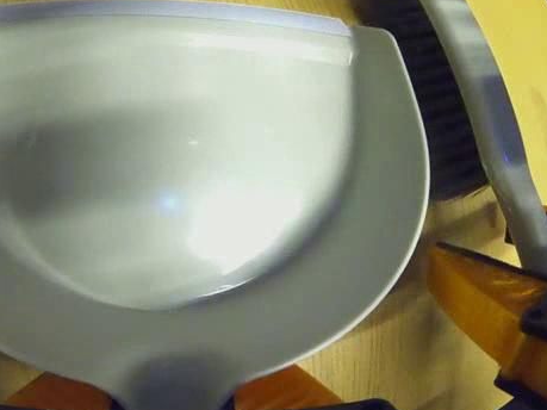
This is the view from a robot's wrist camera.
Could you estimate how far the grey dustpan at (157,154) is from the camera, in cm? Around 12.5 cm
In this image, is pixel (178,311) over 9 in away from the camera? No
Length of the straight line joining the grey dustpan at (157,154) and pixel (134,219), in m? Around 0.027 m
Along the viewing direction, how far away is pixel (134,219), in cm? Around 12.2 cm
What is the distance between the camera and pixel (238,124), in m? Around 0.135 m
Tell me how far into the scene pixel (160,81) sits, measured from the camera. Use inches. Around 4.9 in
